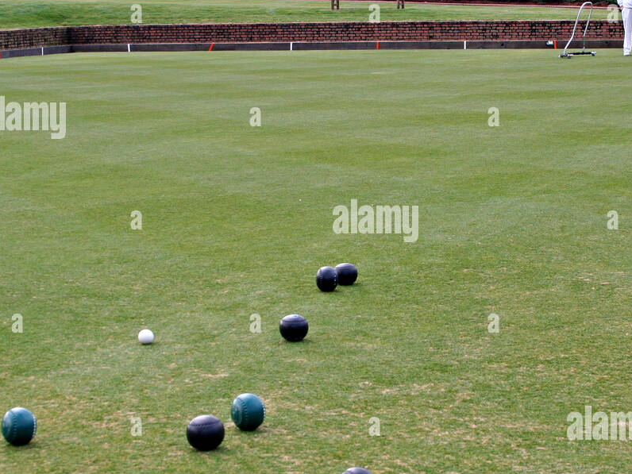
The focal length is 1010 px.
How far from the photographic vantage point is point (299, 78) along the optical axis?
70.9ft

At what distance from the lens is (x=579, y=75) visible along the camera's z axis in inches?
799

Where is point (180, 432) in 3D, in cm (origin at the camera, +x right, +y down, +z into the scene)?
(-64, 93, 486)

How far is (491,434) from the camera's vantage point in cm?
469

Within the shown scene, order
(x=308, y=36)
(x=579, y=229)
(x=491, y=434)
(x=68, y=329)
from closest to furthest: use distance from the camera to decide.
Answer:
(x=491, y=434)
(x=68, y=329)
(x=579, y=229)
(x=308, y=36)

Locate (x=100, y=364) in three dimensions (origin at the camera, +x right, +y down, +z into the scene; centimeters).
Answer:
(-123, 73, 585)

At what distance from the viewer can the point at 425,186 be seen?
34.3ft

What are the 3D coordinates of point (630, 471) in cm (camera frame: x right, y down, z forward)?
(136, 101, 431)

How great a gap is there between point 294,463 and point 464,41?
28.2 metres

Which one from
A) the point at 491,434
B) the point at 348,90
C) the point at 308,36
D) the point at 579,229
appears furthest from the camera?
the point at 308,36

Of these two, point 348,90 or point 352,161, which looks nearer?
point 352,161

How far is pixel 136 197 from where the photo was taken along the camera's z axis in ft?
33.7

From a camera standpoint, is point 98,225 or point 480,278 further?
point 98,225

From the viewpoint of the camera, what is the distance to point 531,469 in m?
4.32

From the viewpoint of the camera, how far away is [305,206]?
9.78 m

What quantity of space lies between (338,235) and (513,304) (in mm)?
2336

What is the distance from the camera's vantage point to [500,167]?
1128cm

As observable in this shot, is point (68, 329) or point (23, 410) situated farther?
point (68, 329)

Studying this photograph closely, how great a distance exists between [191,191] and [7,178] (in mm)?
2388

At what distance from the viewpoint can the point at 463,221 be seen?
9.03 metres

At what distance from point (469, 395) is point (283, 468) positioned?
123cm

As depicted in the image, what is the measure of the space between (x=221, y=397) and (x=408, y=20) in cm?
3206

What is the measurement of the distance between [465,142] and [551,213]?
388cm
